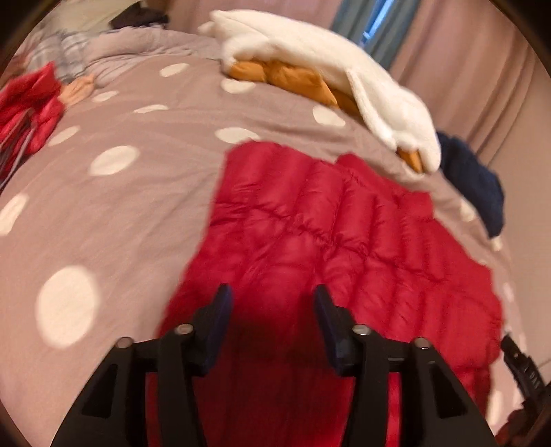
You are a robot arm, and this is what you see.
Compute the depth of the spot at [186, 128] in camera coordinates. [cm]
27.8

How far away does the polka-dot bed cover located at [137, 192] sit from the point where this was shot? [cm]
18.2

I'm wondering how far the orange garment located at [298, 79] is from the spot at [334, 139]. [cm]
15.6

